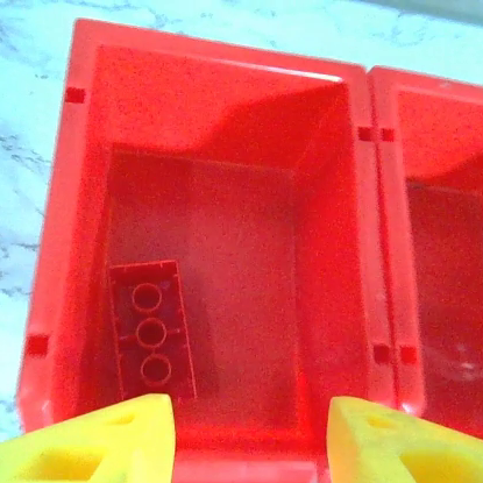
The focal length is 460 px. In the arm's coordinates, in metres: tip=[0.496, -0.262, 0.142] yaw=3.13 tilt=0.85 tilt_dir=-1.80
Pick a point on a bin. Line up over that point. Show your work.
Bin: pixel (215, 109)
Spot straight below the gripper: (188, 418)
Gap right in the image ≈ -0.001 m
Gap up in the image ≈ 0.134 m
Image right, in the arm's axes = (cos(yaw), sin(yaw)) = (cos(3.13), sin(3.13)) = (-1.000, 0.012)
Image up, in the arm's axes = (-sin(yaw), cos(yaw)) = (-0.012, -1.000)
Move = gap right · image right + gap up · image up = -0.001 · (-1.000, 0.012) + 0.134 · (-0.012, -1.000) = (-0.001, -0.134) m
Target = tip + move = (0.496, -0.262) + (-0.001, -0.134) = (0.495, -0.396) m
Distance to move = √((-0.001)² + (-0.134)²) = 0.134 m
Lined up to begin with (within 0.02 m)? 0.134 ≥ 0.02, so no
